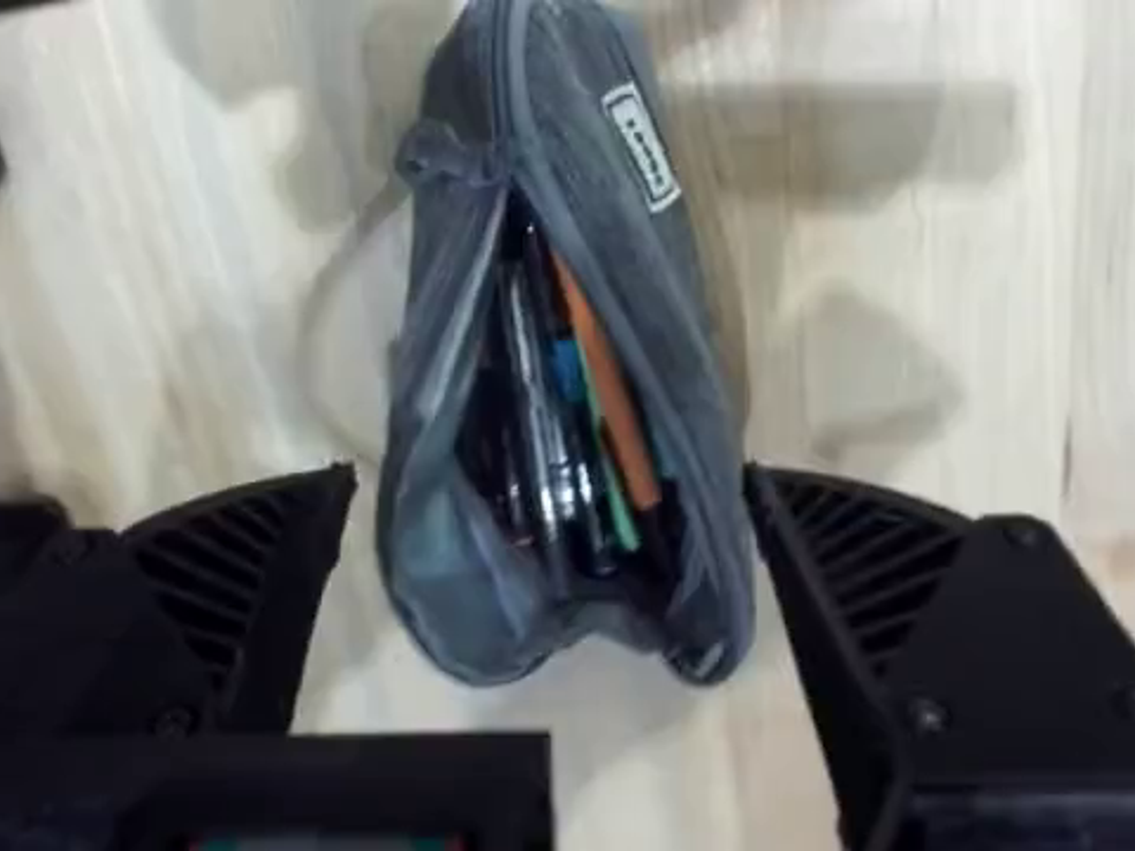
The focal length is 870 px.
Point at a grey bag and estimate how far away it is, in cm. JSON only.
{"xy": [537, 131], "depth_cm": 21.8}
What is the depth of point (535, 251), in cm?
28.4
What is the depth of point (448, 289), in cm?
23.3
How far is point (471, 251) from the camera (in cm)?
23.0
